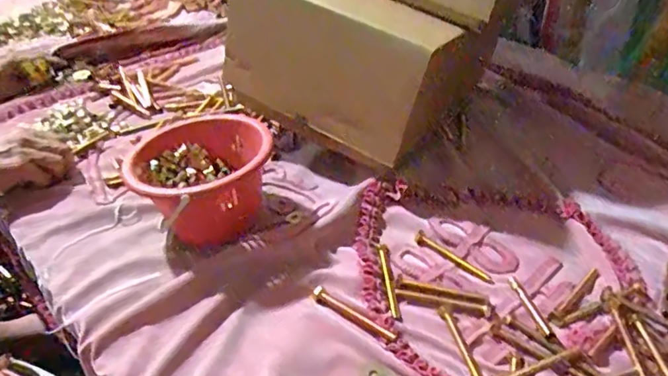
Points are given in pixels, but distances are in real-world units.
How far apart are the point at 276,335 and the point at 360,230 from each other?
0.580ft

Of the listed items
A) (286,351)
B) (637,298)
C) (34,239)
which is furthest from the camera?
(34,239)

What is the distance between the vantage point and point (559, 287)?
585mm

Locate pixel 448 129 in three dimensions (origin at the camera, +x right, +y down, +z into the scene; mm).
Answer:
(153, -78, 666)

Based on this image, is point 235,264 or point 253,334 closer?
point 253,334

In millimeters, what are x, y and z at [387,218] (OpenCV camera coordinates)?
(70, 40, 653)

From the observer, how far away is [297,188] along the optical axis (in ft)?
2.361

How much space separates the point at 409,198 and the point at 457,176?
0.072m

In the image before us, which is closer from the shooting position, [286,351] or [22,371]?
[286,351]

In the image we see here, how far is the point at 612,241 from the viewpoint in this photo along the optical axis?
62.5 cm

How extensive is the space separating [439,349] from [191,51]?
2.671 feet

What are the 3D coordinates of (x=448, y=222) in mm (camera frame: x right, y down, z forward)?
(151, 46, 661)

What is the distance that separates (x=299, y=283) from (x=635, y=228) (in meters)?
0.447

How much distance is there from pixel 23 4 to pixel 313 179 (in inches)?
34.66

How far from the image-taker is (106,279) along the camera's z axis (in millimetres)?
583

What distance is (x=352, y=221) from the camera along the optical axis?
64.0 cm

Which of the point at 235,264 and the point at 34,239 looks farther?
the point at 34,239

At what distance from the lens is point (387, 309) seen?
54.3cm

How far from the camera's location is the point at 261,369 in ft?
1.599

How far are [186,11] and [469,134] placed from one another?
901 mm

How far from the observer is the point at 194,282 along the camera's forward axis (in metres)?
0.559

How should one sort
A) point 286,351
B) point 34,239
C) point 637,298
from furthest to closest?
point 34,239 > point 637,298 > point 286,351

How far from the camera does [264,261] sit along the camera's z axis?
587mm
